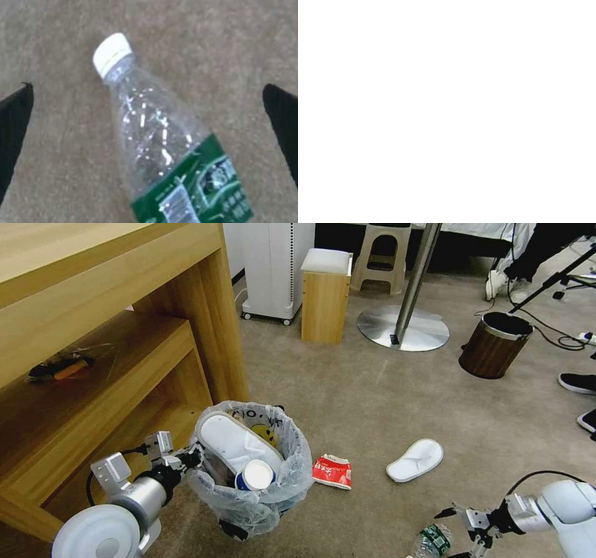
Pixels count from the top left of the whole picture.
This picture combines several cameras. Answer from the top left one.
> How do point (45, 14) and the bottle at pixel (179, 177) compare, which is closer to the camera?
The bottle at pixel (179, 177).
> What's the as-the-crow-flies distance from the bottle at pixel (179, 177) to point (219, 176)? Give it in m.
0.031 meters.
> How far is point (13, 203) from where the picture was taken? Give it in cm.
24.5 centimeters.
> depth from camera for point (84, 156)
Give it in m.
0.254 meters.
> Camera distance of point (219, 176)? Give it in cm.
21.9 centimeters.
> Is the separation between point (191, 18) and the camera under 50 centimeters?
Yes.
